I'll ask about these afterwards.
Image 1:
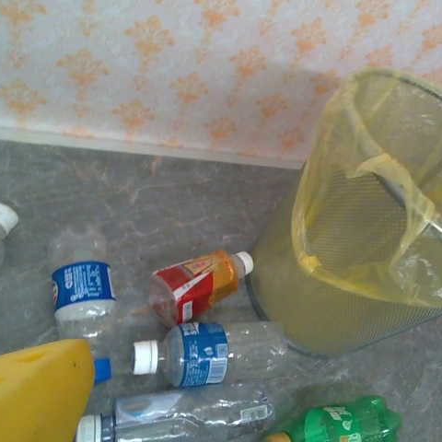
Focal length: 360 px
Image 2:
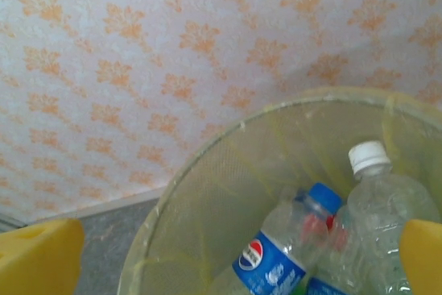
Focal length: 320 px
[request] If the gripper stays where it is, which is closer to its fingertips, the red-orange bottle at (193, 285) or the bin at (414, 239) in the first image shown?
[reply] bin
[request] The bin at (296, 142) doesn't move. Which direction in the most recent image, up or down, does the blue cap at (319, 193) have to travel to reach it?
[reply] up
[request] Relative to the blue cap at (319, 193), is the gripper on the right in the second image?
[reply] no
